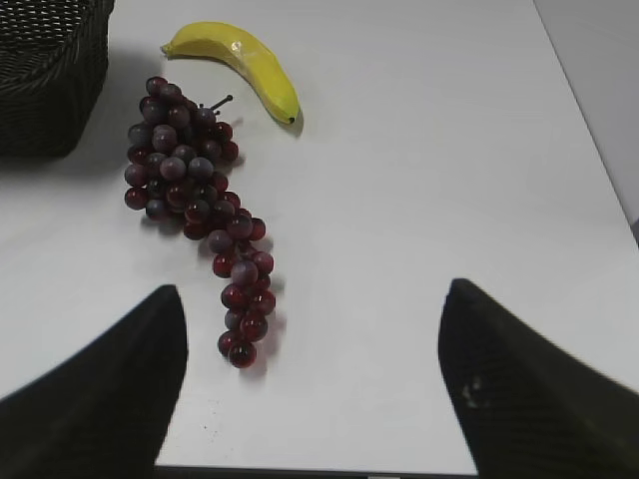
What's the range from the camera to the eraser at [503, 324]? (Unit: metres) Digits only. no eraser in this image
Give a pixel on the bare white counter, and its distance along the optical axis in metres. [419, 200], 0.415 m
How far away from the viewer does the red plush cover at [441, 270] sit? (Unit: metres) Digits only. not in the image
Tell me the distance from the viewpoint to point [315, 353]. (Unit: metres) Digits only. 0.335
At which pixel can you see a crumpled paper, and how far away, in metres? not in view
